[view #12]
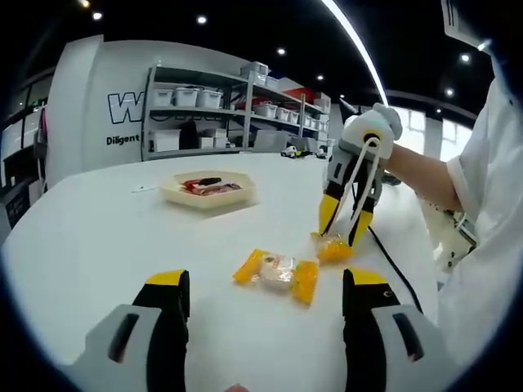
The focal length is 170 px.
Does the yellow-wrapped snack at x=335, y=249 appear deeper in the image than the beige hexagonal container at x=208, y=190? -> No
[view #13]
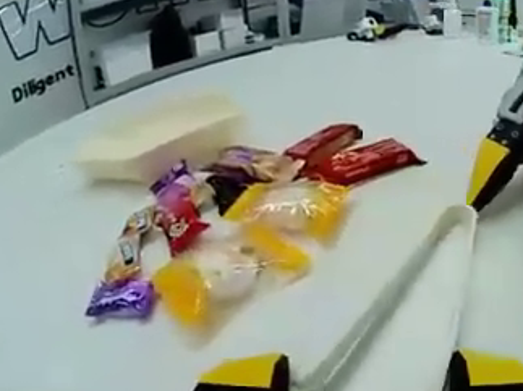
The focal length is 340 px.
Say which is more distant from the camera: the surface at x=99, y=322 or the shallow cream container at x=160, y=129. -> shallow cream container at x=160, y=129
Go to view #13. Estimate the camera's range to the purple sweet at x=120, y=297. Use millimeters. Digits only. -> 168
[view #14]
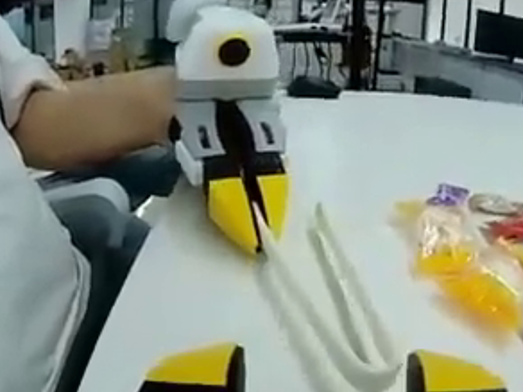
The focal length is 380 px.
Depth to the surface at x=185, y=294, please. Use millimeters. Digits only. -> 194
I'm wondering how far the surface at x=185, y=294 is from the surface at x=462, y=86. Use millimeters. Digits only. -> 2816
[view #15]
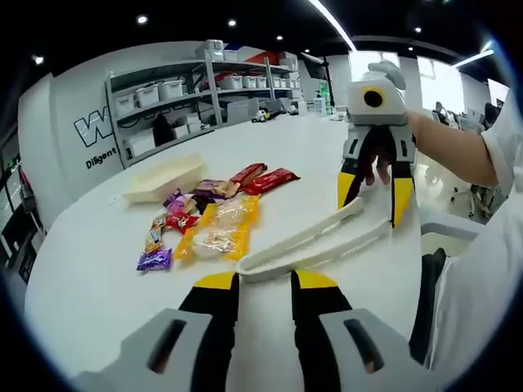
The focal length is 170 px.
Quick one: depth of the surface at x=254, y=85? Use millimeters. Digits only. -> 2726
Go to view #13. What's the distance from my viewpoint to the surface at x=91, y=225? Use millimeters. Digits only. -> 270
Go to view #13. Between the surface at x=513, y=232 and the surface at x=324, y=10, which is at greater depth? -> surface at x=324, y=10
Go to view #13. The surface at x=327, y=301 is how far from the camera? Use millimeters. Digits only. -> 150
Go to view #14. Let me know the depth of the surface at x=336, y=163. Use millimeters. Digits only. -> 357
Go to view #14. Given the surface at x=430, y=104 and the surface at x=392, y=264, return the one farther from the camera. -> surface at x=430, y=104
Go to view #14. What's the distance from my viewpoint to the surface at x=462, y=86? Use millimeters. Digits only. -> 2410
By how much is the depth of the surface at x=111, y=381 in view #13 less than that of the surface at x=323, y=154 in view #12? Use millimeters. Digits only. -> 1334
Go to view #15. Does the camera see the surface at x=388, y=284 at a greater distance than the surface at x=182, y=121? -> No
